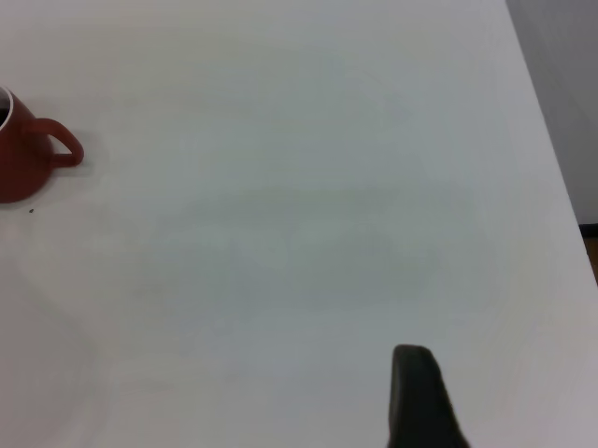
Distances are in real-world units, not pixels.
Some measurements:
**Distance from the spot at pixel [248, 78] to the spot at pixel [198, 164]?**
5.1 inches

**Can you tell how far the spot at pixel [306, 366] is from the camera?**
19.0 inches

**How far would I have to move to get from the spot at pixel [292, 380] to the spot at pixel [252, 294] in a straight line?**
3.4 inches

**Which is nearest the camera out of the spot at pixel [252, 294] and the spot at pixel [191, 118]?**
The spot at pixel [252, 294]

**the spot at pixel [248, 78] vs the spot at pixel [292, 380], which is further away**
The spot at pixel [248, 78]

**Which is the closer of the two, the spot at pixel [68, 399] or the spot at pixel [198, 164]?**
The spot at pixel [68, 399]

